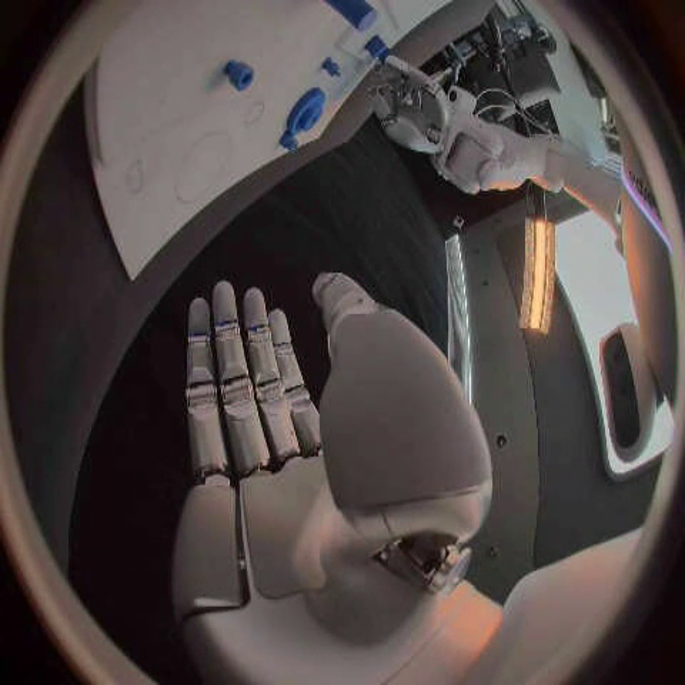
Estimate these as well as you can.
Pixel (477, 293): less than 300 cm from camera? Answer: Yes
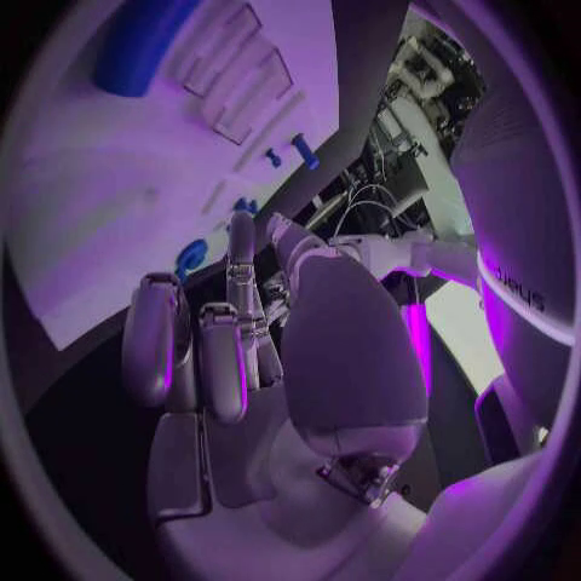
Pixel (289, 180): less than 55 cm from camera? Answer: Yes
